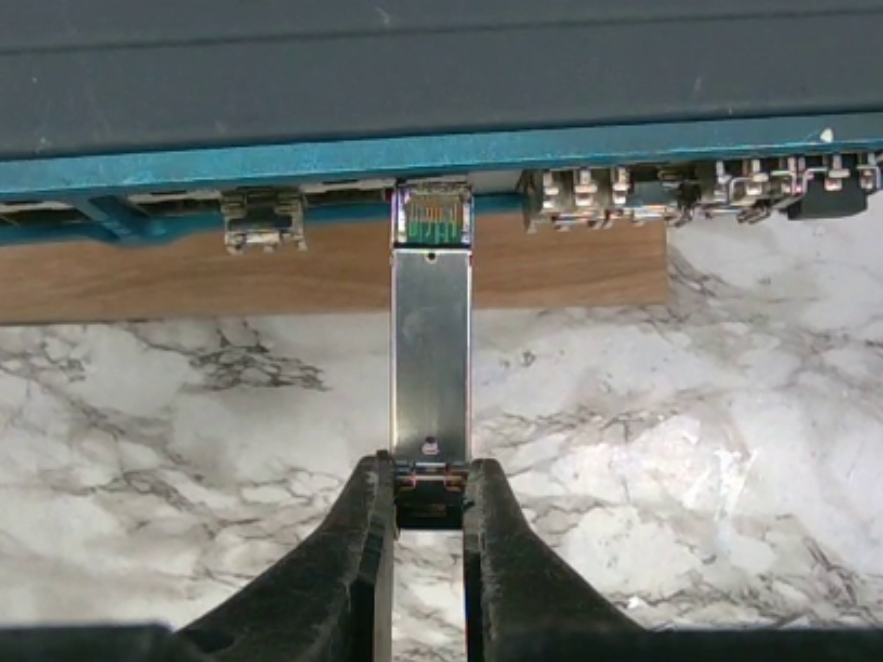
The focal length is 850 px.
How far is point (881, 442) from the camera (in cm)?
43.8
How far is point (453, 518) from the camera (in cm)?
14.8
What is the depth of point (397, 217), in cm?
15.0
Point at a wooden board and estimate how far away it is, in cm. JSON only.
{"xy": [587, 267], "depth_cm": 42.9}
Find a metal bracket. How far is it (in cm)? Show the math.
Pixel: (433, 213)
Edge pixels: (392, 354), (468, 354)
Apparent size = 468 - 392 = 76 px
True size ≈ 1.3 cm
Depth = focal length · true size / apparent size = 850 · 1.3 / 76 = 14.5 cm
